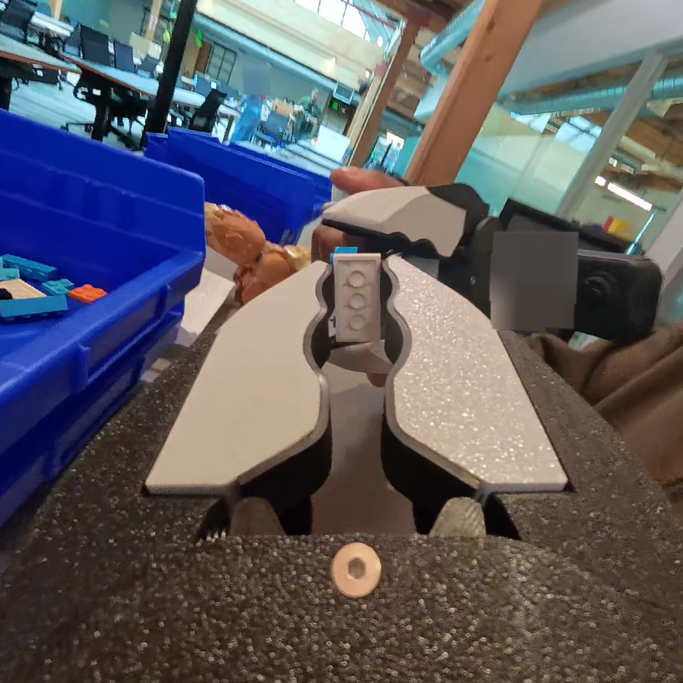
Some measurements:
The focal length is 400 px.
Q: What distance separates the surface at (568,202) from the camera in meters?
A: 2.69 m.
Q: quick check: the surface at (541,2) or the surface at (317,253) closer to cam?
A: The surface at (317,253).
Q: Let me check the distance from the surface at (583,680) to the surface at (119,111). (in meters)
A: 5.02 m.
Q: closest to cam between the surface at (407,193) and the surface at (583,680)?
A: The surface at (583,680).
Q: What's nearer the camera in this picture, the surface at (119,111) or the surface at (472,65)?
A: The surface at (472,65).
